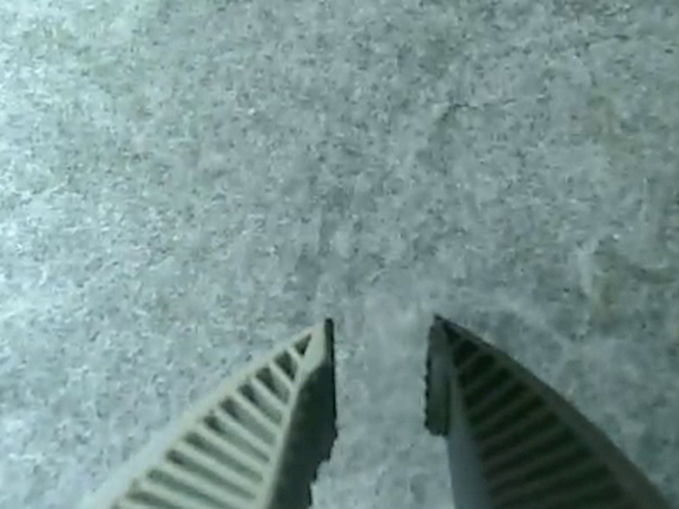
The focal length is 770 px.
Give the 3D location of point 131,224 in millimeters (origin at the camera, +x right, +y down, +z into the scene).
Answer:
(-49, -7, 189)

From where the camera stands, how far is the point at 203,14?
0.648ft

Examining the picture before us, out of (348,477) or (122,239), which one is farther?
(122,239)

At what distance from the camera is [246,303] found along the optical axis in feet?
0.592

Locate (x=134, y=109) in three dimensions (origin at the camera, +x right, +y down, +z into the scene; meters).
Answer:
(-0.050, -0.036, 0.195)

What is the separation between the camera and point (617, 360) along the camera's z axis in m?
0.164

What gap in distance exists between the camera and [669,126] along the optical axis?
17.2cm

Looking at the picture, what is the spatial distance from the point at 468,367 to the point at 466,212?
0.062m

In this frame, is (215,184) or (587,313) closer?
(587,313)

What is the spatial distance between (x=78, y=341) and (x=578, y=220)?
0.118 m

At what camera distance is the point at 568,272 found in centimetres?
16.9

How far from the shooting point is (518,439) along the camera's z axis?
10.2cm

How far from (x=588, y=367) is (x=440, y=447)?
3.6 cm

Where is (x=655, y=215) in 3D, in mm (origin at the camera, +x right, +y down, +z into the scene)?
(70, -9, 169)

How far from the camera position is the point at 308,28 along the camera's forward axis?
0.630ft

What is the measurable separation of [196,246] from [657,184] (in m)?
0.107

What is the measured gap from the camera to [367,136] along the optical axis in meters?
0.184

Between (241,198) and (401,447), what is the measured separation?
6.8 centimetres

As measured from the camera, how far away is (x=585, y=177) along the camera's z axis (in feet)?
0.567

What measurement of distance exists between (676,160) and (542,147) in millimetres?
30
